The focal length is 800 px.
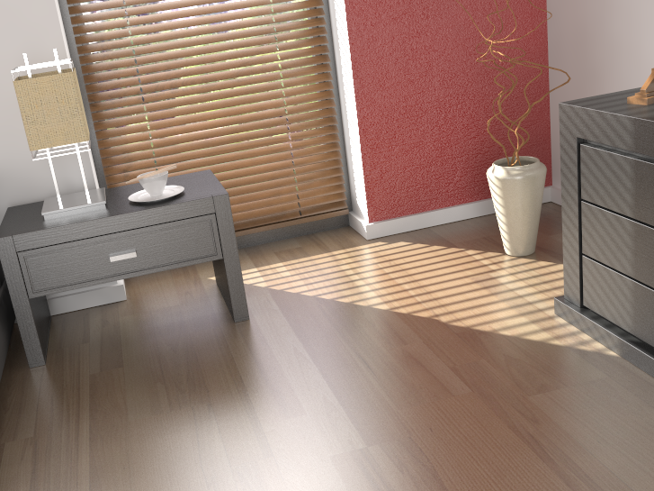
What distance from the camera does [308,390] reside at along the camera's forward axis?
6.80 feet

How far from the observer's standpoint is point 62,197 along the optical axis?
258 centimetres

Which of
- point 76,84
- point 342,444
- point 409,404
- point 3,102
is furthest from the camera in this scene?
point 3,102

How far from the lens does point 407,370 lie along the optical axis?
2.11 meters

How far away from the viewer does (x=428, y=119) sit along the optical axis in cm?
313

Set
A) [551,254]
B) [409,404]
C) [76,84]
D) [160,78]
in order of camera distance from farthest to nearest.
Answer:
[160,78] → [551,254] → [76,84] → [409,404]

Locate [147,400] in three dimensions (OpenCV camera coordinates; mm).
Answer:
(-485, 418, 2121)

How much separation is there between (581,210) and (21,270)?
159 cm

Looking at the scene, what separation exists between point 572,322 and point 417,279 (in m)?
0.60

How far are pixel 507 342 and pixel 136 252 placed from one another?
1.12 m

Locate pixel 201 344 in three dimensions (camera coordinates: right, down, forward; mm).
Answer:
(-383, 303, 2422)

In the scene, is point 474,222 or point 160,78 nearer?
point 160,78

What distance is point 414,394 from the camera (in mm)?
1994

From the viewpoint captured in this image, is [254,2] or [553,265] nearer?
[553,265]

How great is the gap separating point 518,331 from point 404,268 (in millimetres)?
656

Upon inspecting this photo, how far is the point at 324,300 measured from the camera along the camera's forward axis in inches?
104

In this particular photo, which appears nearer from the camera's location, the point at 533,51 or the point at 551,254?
the point at 551,254

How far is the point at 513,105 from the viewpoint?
10.5 ft

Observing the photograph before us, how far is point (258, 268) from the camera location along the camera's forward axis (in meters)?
3.01

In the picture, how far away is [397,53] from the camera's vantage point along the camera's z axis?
302 cm

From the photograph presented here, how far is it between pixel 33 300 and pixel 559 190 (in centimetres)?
207

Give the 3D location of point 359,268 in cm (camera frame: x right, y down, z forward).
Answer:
(12, 8, 289)

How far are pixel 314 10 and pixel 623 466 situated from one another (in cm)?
208
